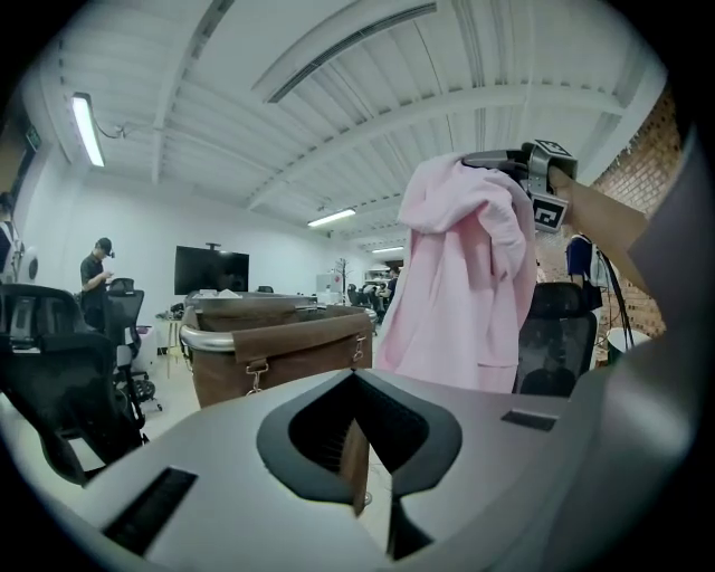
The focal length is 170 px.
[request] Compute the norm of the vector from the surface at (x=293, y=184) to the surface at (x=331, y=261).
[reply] Estimated: 2.71 m.
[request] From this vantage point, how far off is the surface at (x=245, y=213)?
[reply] I'd estimate 3.02 m.
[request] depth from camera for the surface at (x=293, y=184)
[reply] Depth: 2.67 m.
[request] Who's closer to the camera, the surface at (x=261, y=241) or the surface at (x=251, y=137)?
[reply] The surface at (x=251, y=137) is nearer the lens.
